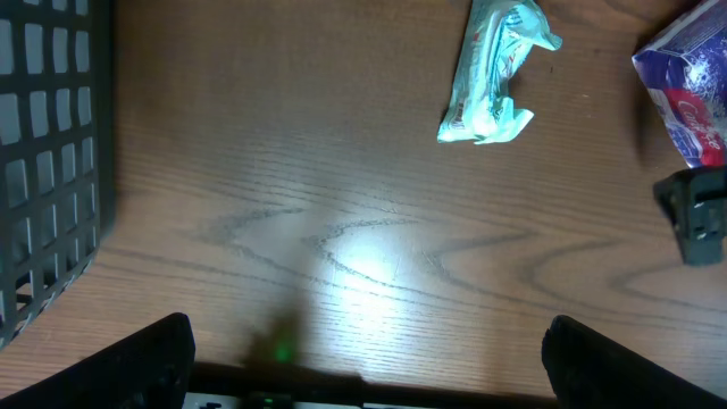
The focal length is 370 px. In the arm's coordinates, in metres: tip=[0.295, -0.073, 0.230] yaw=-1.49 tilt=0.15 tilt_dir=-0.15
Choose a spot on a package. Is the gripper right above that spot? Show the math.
Package: at (679, 64)
Going straight down, the gripper lands at: (356, 159)
Gap right in the image ≈ 0.227 m
Gap up in the image ≈ 0.081 m
Image right, in the arm's axes = (cos(yaw), sin(yaw)) = (cos(-1.49), sin(-1.49)) = (0.081, -0.997)
Image up, in the arm's axes = (-sin(yaw), cos(yaw)) = (0.997, 0.081)
Move = gap right · image right + gap up · image up = 0.227 · (0.081, -0.997) + 0.081 · (0.997, 0.081) = (0.099, -0.220) m
New position = tip + move = (0.295, -0.073) + (0.099, -0.220) = (0.394, -0.293) m
Length of the move = √(0.099² + (-0.220)²) = 0.241 m
Lined up (within 0.02 m)? 0.241 ≥ 0.02, so no
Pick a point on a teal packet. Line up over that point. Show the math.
Teal packet: at (508, 27)
Going straight down, the gripper lands at: (356, 159)
Gap right in the image ≈ 0.100 m
Gap up in the image ≈ 0.101 m
Image right, in the arm's axes = (cos(yaw), sin(yaw)) = (cos(-1.49), sin(-1.49)) = (0.081, -0.997)
Image up, in the arm's axes = (-sin(yaw), cos(yaw)) = (0.997, 0.081)
Move = gap right · image right + gap up · image up = 0.100 · (0.081, -0.997) + 0.101 · (0.997, 0.081) = (0.109, -0.092) m
New position = tip + move = (0.295, -0.073) + (0.109, -0.092) = (0.404, -0.165) m
Length of the move = √(0.109² + (-0.092)²) = 0.143 m
Already lined up (within 0.02 m)? 0.143 ≥ 0.02, so no
